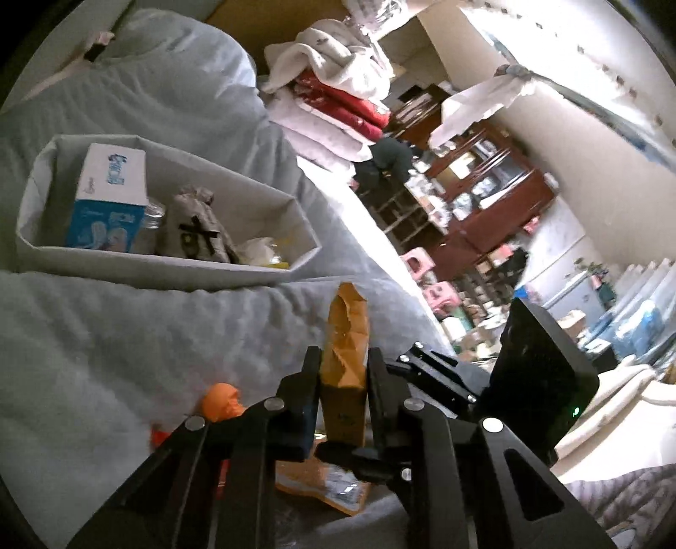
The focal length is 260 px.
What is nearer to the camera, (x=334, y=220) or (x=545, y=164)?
(x=334, y=220)

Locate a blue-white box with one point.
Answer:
(109,198)

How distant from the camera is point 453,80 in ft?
7.869

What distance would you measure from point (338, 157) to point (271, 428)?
1.274m

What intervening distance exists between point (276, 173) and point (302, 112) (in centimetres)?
58.3

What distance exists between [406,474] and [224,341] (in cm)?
15.4

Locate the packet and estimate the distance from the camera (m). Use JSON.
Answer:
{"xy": [344, 337], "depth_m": 0.112}

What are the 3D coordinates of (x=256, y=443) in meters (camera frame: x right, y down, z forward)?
(-0.023, 0.043, 0.060)

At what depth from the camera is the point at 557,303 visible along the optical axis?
1627 mm

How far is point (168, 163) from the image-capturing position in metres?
0.208

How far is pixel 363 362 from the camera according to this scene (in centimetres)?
10.4

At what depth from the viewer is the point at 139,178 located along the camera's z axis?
147 millimetres

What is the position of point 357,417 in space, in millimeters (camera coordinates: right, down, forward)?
(7, 57, 104)

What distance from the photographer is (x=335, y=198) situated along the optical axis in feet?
3.235

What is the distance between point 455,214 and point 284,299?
2854mm

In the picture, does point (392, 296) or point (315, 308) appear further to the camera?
point (392, 296)

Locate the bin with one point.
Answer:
(42, 249)

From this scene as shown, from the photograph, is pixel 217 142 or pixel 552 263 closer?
pixel 217 142

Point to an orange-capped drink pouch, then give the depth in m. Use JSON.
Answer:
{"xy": [222, 405], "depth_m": 0.157}

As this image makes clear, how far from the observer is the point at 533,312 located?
12.5cm

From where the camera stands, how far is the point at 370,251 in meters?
0.900

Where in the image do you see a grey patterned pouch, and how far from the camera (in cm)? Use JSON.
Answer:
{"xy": [194, 228], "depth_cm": 21.5}
